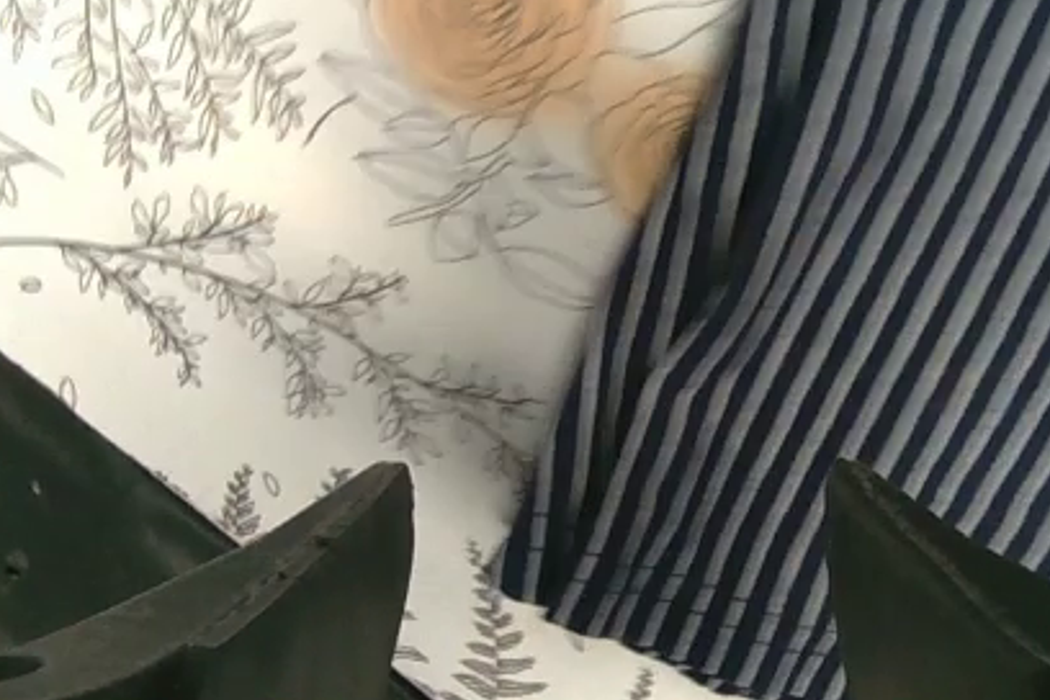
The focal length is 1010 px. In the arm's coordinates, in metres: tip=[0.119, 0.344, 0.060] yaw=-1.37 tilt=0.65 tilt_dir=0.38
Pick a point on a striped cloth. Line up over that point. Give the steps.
Striped cloth: at (1046, 220)
Where the gripper would land: (647, 416)
Offset right in the image ≈ 0.068 m
Offset up in the image ≈ 0.036 m
Image right, in the arm's axes = (cos(yaw), sin(yaw)) = (cos(-1.37), sin(-1.37)) = (0.199, -0.980)
Image up, in the arm's axes = (-sin(yaw), cos(yaw)) = (0.980, 0.199)
Move = offset right × image right + offset up × image up = 0.068 × (0.199, -0.980) + 0.036 × (0.980, 0.199) = (0.049, -0.059) m
Goal = tip + move = (0.119, 0.344) + (0.049, -0.059) = (0.168, 0.285) m
Length of the move = √(0.049² + (-0.059)²) = 0.077 m
Lined up to begin with (within 0.02 m)? 0.077 ≥ 0.02, so no
